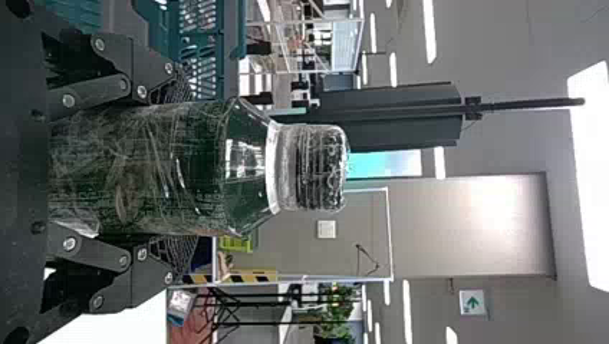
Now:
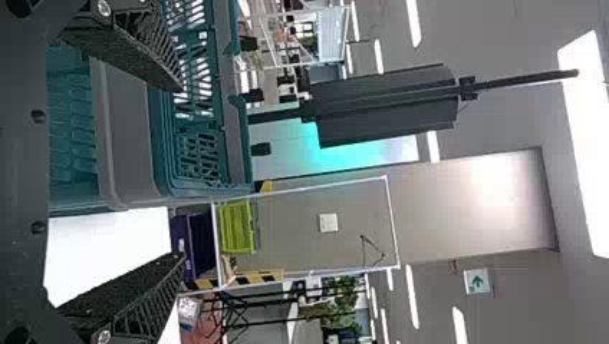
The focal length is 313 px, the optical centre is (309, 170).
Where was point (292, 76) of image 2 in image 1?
[306, 82]
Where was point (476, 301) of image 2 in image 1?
[470, 323]
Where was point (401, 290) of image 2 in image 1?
[397, 304]
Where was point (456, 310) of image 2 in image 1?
[449, 330]
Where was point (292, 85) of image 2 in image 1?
[305, 91]
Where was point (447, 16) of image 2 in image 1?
[463, 35]
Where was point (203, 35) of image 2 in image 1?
[212, 38]
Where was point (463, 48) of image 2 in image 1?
[476, 68]
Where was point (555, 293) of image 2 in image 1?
[549, 321]
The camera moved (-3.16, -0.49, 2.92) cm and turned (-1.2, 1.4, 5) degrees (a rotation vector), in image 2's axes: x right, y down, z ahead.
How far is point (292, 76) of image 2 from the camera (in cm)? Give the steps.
Same point in image 1: (306, 82)
Lens distortion: small
Without the rotation = (306, 82) rotated by (1.2, -1.4, -5) degrees = (290, 76)
Parallax in x = 290 - 292 = -2 px, too small to triangulate
Estimated depth ≈ 825.1 cm
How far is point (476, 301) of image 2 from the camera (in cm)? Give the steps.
Same point in image 1: (470, 323)
Lens distortion: small
Without the rotation = (470, 323) rotated by (1.2, -1.4, -5) degrees = (471, 299)
Parallax in x = 471 - 476 = -5 px, too small to triangulate
Estimated depth ≈ 309.5 cm
